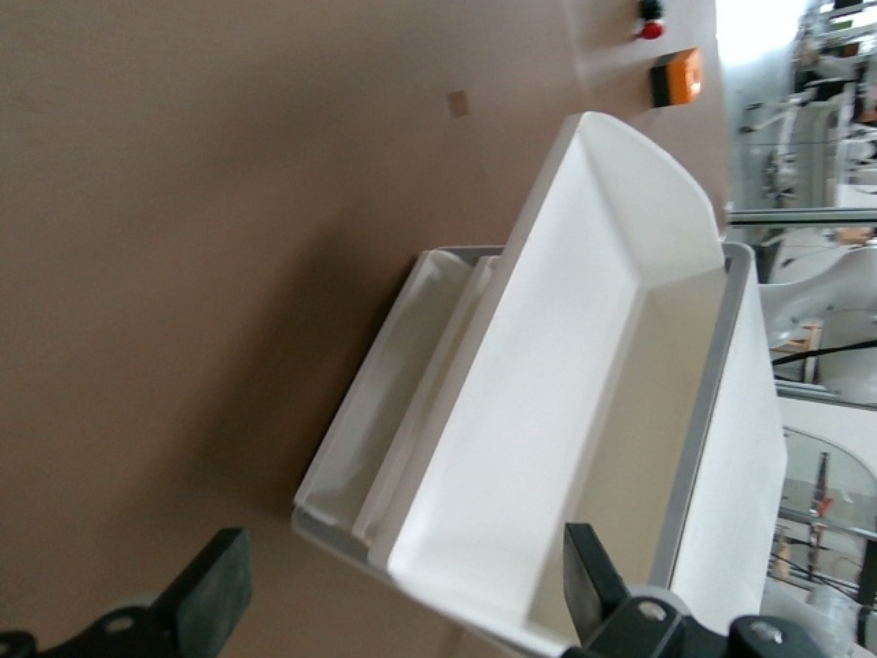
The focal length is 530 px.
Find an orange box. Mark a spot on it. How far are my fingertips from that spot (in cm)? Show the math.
Where the fingertips would meet: at (409, 535), depth ≈ 16.4 cm
Orange box: at (677, 71), depth ≈ 89.0 cm
Ahead = object depth − fingertip depth = 89.0 − 16.4 = 72.6 cm
Right of the fingertips ≈ 40.7 cm
Down from the fingertips ≈ -50.7 cm
Straight-line distance = √(ahead² + right² + down²) = √(72.6² + 40.7² + (-50.7)²) = 97.5 cm
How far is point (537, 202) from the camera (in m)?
0.289
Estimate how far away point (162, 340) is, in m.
0.340
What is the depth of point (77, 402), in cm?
30.6
